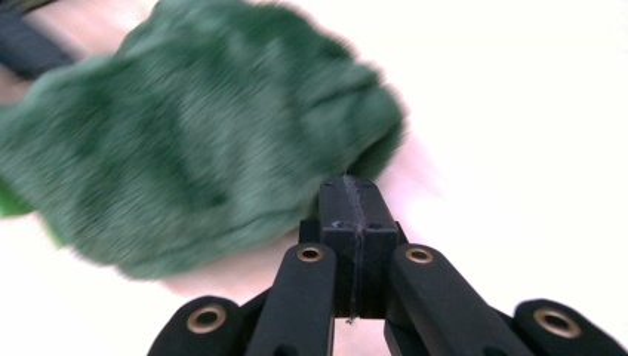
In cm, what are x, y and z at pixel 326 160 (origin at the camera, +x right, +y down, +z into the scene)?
(0.5, -0.7, 12.3)

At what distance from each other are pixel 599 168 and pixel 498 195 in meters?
0.056

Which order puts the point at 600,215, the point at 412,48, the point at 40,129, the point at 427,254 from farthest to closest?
the point at 412,48, the point at 600,215, the point at 40,129, the point at 427,254

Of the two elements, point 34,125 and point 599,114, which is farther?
point 599,114

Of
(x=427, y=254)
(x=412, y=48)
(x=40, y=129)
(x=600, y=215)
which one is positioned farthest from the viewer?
(x=412, y=48)

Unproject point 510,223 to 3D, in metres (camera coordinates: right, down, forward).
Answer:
(0.094, 0.021, 0.152)

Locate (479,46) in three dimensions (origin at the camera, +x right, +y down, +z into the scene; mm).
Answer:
(114, -91, 219)

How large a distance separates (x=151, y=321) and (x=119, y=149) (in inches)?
3.01

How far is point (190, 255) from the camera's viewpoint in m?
0.133

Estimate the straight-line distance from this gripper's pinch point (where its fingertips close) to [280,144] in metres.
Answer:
0.031

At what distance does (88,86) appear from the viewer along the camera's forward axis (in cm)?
12.2

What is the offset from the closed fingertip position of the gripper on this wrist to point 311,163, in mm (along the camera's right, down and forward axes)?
(-9, -14, 13)

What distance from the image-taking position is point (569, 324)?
5.3 centimetres

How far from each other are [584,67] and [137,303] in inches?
11.30

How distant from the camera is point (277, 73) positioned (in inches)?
4.94

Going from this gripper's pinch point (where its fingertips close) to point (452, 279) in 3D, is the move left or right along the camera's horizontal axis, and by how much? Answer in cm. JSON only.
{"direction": "right", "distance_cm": 1.7}

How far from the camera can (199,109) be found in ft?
0.398

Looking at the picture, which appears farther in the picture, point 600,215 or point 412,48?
point 412,48

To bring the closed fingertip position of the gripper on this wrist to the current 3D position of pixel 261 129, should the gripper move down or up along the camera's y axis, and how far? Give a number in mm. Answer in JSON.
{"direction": "up", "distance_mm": 27}

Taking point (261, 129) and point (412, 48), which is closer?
point (261, 129)

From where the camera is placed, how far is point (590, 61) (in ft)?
0.668

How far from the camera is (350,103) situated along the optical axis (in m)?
0.129

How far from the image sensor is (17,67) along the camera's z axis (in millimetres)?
143

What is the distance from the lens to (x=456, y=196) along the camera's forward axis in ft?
0.528

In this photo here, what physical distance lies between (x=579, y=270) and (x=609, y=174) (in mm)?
59

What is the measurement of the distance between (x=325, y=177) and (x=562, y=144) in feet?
0.472

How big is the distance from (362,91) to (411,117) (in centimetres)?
7.0
